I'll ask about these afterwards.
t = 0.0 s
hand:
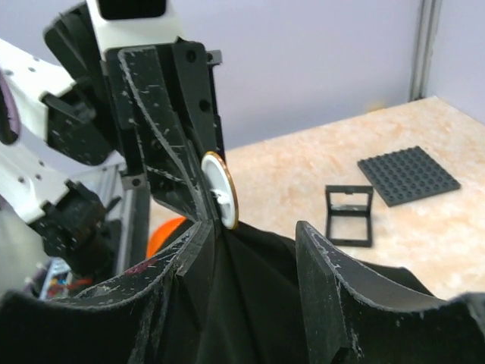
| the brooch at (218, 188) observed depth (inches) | 7 |
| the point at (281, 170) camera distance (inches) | 26 |
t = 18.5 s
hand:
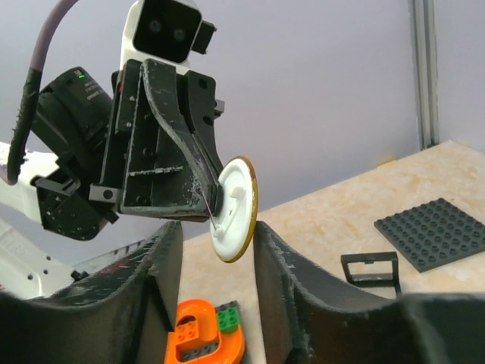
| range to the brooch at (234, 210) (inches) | 5 |
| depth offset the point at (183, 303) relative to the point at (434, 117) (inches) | -10 |
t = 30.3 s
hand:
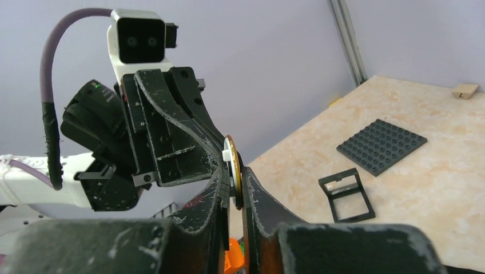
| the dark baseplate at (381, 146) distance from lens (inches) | 21 |
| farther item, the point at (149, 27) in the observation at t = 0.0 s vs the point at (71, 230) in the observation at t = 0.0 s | point at (71, 230) in the observation at t = 0.0 s |
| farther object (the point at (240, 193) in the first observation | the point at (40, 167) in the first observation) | point at (240, 193) in the first observation |
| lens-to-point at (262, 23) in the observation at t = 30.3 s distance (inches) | 26 |
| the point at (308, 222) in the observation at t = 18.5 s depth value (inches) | 26 |
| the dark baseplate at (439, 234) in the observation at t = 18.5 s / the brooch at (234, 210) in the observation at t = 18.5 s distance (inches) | 20 |
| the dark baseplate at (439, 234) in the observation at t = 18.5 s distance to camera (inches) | 21 |
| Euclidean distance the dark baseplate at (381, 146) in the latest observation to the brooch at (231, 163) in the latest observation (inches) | 19 |
